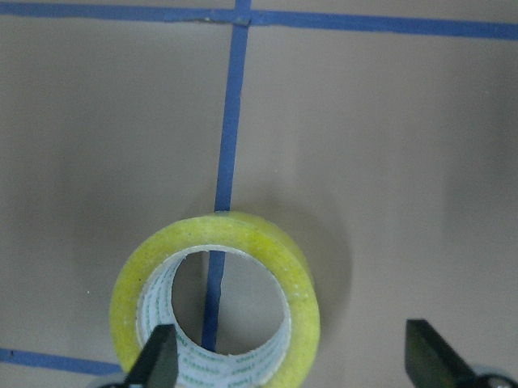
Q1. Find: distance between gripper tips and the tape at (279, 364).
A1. About 4 cm.

